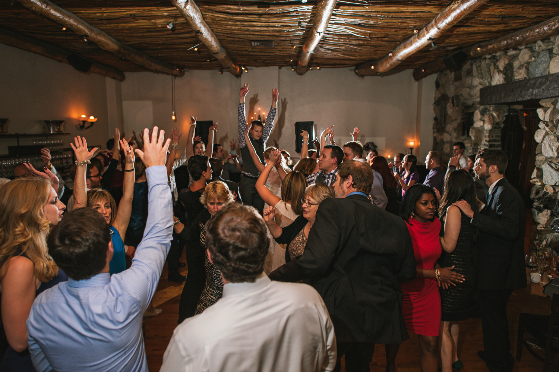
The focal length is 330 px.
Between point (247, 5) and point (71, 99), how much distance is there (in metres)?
4.89

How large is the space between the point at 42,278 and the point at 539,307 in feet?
14.1

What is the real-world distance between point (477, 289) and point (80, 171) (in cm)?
293

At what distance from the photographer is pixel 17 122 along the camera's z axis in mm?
5559

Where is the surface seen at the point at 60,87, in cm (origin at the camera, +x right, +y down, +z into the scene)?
(-438, -197, 655)

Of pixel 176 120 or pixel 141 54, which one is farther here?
pixel 176 120

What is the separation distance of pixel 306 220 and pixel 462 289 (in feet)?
3.81

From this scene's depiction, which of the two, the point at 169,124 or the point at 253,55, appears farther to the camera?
the point at 169,124

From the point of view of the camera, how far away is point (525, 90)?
4.63 meters

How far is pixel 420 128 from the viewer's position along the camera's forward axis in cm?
845

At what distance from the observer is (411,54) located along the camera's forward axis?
242 inches

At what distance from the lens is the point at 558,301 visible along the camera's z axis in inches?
84.8

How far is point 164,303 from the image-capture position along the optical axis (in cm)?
345

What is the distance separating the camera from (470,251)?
231 centimetres

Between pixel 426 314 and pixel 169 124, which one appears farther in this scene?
pixel 169 124

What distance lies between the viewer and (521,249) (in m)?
2.42

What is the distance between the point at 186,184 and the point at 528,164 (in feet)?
26.4

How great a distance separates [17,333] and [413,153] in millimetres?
8859

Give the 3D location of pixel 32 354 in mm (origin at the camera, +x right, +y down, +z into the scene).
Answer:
(-848, 578, 1127)

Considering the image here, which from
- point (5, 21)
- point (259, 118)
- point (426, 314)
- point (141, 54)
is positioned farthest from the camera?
point (259, 118)

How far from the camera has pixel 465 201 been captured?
7.39 ft

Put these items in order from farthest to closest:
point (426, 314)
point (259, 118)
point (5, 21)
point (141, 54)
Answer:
1. point (259, 118)
2. point (141, 54)
3. point (5, 21)
4. point (426, 314)

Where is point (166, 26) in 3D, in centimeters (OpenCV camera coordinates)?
(-170, -238, 490)
